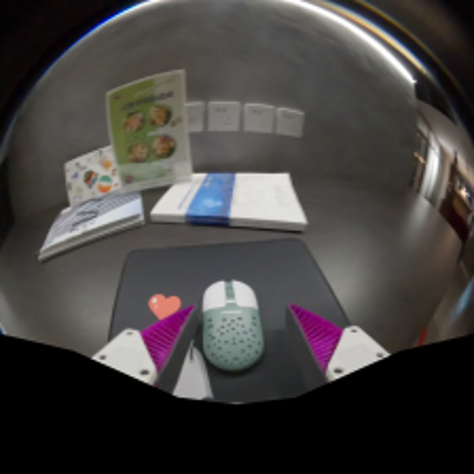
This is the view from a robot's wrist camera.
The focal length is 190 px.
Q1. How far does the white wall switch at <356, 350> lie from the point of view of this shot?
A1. The camera is 6.8 cm from the white wall switch at <356, 350>.

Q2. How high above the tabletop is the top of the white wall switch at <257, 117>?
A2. It reaches 23.0 cm.

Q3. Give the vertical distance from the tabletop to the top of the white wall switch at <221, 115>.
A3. Its top is 23.0 cm up.

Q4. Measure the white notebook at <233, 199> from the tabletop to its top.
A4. Its top is 3.7 cm up.

